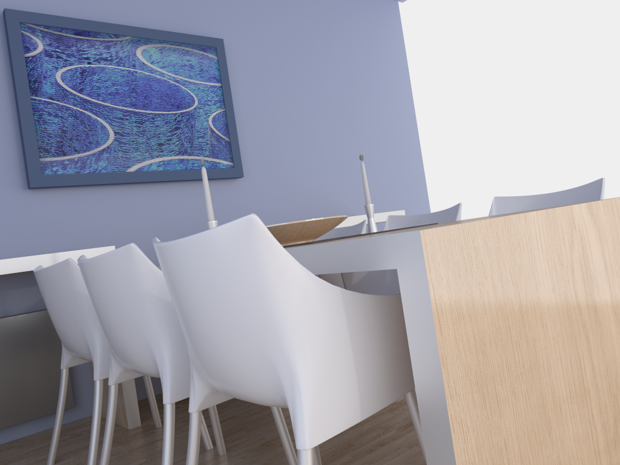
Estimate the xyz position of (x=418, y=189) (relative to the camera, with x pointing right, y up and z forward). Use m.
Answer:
(0.94, 0.37, 4.65)

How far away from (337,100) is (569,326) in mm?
3151

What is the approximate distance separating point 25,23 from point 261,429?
230 centimetres

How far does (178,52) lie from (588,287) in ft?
8.89

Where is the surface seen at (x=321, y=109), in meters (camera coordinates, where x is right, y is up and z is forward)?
(0.09, 0.93, 4.04)

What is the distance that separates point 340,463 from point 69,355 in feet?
3.85

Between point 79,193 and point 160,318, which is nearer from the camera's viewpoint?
point 160,318

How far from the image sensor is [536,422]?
3.74 ft

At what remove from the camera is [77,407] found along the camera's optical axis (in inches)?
108

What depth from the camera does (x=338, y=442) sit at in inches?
75.4

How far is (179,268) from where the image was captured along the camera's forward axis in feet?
3.51

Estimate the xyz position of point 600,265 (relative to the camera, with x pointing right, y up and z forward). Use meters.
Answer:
(0.77, -0.09, 1.42)

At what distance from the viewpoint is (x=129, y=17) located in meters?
3.15

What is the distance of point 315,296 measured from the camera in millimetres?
1004

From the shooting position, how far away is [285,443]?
5.25 feet

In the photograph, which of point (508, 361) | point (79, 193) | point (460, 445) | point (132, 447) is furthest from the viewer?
point (79, 193)

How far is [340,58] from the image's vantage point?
422cm

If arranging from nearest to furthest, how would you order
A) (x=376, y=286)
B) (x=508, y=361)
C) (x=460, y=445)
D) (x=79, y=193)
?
(x=460, y=445) < (x=508, y=361) < (x=376, y=286) < (x=79, y=193)

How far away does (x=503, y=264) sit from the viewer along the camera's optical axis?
3.69 feet

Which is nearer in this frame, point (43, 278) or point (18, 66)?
point (43, 278)

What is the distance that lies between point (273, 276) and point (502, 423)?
0.55 metres

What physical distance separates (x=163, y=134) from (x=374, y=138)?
1858mm

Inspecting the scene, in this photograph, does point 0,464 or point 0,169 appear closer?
point 0,464
